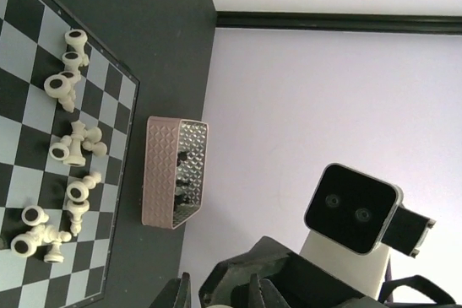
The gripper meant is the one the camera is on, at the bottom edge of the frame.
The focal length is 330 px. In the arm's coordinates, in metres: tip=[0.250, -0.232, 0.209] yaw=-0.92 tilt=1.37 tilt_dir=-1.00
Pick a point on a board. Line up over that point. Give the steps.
Board: pixel (8, 26)
Spot straight below the gripper: left of the image
Offset right in the image ≈ 0.145 m
Offset up in the image ≈ 0.057 m
Image right, in the arm's axes = (cos(yaw), sin(yaw)) = (cos(-0.92), sin(-0.92)) = (0.606, -0.796)
Image up, in the arm's axes = (-sin(yaw), cos(yaw)) = (0.796, 0.606)
Move = offset right · image right + offset up · image up = 0.145 · (0.606, -0.796) + 0.057 · (0.796, 0.606) = (0.133, -0.081) m
New position = tip + move = (0.250, -0.232) + (0.133, -0.081) = (0.383, -0.313) m
Distance to move = √(0.133² + (-0.081)²) = 0.156 m
Lined up before moving (within 0.02 m)? 0.156 ≥ 0.02, so no
